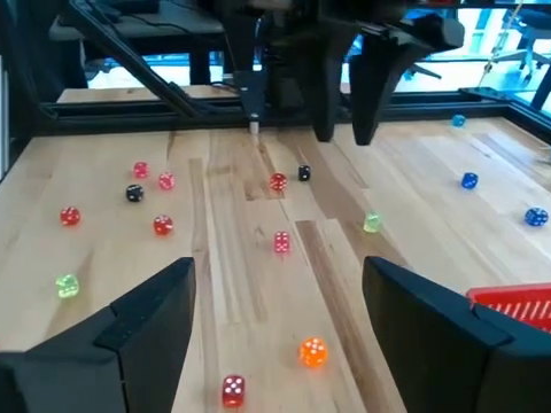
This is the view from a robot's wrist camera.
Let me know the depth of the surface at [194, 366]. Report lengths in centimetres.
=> Roughly 24.4 cm
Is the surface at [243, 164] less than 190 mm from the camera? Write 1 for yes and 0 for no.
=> 0
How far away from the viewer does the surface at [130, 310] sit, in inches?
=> Roughly 2.7 in
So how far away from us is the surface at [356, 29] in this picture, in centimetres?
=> Roughly 22.9 cm
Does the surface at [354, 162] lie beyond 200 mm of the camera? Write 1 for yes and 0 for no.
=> 1
